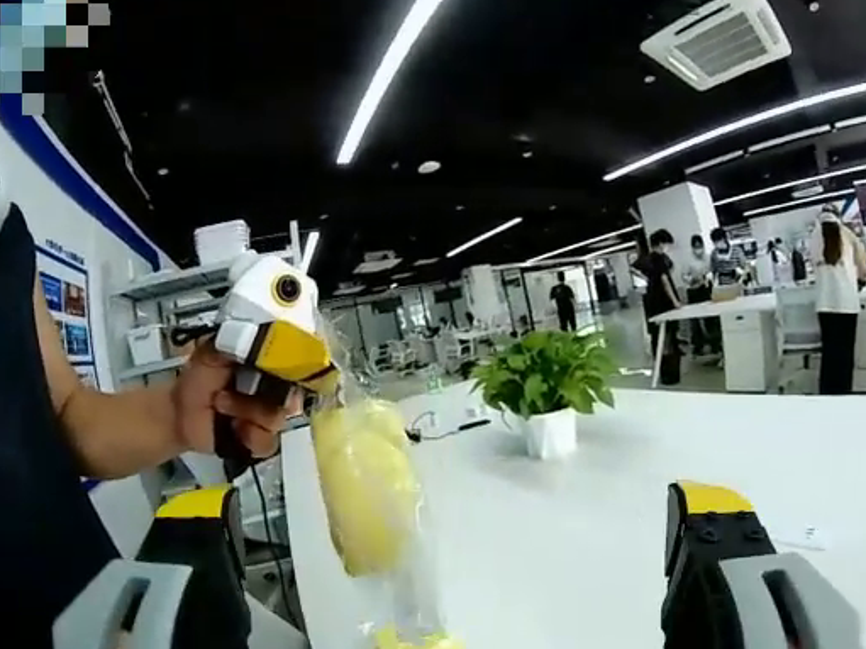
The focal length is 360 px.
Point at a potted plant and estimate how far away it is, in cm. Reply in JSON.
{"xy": [551, 375], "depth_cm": 78.1}
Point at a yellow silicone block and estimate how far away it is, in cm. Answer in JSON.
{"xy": [363, 466], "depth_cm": 11.9}
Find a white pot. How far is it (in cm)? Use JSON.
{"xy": [548, 432], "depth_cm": 81.0}
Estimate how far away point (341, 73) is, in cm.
185.0
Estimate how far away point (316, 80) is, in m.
1.849
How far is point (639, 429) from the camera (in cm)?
83.6
